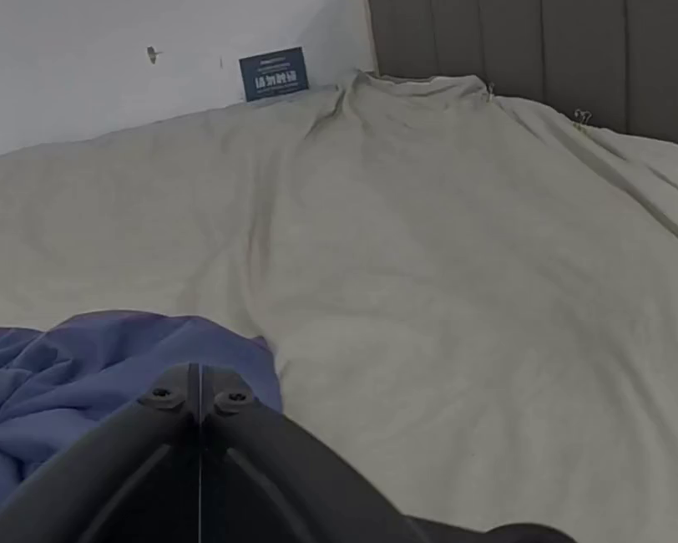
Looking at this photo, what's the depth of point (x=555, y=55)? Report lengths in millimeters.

597 millimeters or so.

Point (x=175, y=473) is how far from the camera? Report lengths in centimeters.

The camera is 8.5 centimeters from point (x=175, y=473).

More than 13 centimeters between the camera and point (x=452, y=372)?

Yes.

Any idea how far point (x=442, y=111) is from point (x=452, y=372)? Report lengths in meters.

roughly 0.521 meters

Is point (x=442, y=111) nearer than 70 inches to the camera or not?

Yes.

